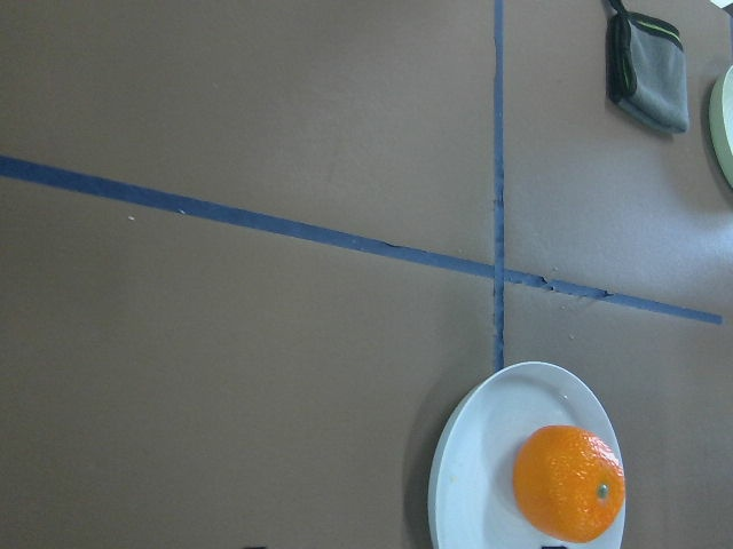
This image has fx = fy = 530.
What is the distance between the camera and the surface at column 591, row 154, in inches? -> ~19.3 inches
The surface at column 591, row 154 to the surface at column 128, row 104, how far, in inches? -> ~15.5 inches
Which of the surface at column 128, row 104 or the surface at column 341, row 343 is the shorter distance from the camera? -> the surface at column 128, row 104
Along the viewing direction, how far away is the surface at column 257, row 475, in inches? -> ~11.6 inches
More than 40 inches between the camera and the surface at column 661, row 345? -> no
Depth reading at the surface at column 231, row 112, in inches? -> ~12.5 inches
